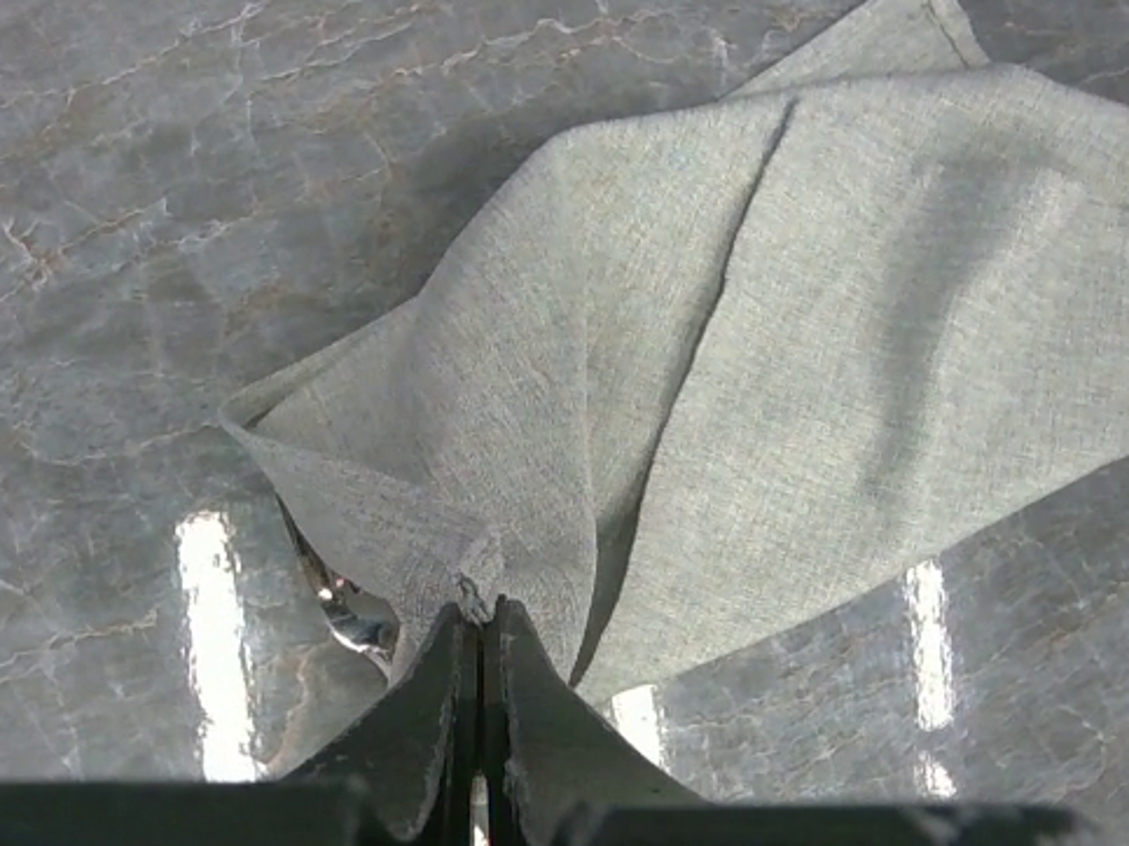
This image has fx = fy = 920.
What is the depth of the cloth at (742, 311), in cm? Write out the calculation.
Real size ≈ 18.1 cm
Endpoints: (644, 117), (878, 580)
Size in the image = √((878 − 644)² + (580 − 117)²) = 519 px
Depth = focal length × real size ÷ size in the image = 920 × 18.1 ÷ 519 = 32.1 cm
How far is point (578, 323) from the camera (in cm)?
25.2
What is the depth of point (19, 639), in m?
0.291
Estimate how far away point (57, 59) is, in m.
0.291
